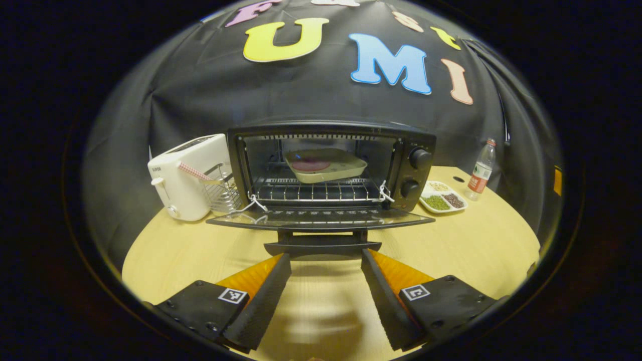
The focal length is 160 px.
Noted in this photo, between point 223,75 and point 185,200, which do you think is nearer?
point 185,200

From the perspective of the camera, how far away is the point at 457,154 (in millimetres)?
602

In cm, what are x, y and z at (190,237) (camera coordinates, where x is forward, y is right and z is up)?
(23.5, -27.4, -13.0)

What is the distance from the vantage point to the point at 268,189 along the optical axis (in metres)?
0.33

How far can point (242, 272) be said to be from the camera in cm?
9.5

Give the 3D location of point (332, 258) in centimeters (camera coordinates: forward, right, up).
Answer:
(14.3, 1.1, -8.5)

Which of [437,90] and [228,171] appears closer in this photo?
[228,171]

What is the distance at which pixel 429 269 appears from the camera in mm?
178

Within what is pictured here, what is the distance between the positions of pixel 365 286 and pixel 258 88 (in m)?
0.67

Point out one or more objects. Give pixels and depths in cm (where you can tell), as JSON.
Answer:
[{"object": "door handle", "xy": [322, 246], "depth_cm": 14.1}, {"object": "black electric oven", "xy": [416, 150], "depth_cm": 23.1}, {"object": "white toaster", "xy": [188, 175], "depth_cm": 24.3}, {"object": "plastic bottle", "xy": [482, 170]}, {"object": "small wire basket", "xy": [223, 188]}]

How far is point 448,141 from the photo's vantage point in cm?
56.8

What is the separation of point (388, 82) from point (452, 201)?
0.52 metres

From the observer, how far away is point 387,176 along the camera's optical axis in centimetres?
27.2

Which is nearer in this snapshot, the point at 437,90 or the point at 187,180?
the point at 187,180

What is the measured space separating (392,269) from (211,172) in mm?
395

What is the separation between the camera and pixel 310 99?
1.601 ft

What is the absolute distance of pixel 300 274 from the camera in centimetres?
19.7

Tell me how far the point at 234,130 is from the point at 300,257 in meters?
0.22
